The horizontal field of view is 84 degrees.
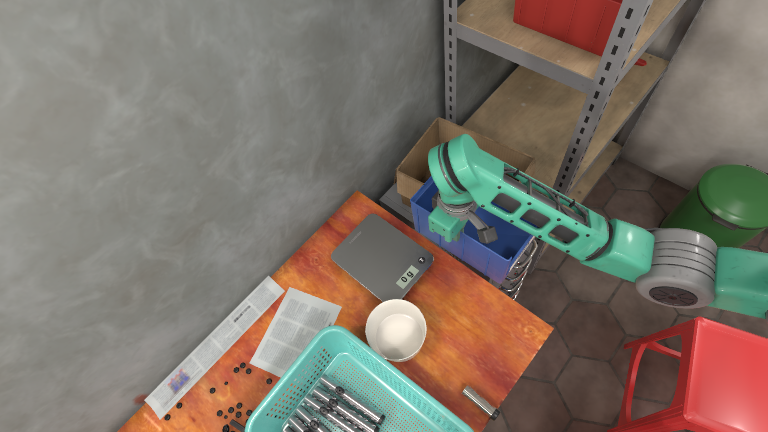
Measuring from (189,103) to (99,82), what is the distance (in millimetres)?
131

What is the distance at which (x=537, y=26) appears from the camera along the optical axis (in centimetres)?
95.3

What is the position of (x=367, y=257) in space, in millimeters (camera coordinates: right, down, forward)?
(-41, 104, 1073)

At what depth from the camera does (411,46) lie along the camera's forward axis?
1.031m

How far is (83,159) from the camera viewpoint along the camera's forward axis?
59.0 centimetres

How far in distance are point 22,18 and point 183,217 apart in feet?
1.267

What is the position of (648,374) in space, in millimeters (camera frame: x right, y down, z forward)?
(938, 562, 1513)

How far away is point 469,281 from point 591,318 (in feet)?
2.879

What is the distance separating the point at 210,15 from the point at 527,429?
1540mm

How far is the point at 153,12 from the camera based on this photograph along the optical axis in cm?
55.7

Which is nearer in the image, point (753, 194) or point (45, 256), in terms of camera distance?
point (45, 256)

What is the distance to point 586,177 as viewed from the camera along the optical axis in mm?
1820

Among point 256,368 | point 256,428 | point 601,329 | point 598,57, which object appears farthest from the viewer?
point 601,329

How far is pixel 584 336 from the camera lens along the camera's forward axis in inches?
63.14

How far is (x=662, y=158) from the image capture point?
1808mm

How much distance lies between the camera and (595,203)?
1863mm

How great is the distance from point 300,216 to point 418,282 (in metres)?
0.334

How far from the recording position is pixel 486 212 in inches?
38.90

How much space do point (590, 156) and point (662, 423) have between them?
2.502ft

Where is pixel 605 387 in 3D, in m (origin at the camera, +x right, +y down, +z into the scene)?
(0.785, 0.608, 1.511)

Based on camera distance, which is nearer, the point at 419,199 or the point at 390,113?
the point at 419,199

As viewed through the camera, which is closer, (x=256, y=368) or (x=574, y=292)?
(x=256, y=368)

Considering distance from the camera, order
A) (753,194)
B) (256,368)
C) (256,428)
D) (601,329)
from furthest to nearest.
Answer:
1. (601,329)
2. (753,194)
3. (256,368)
4. (256,428)
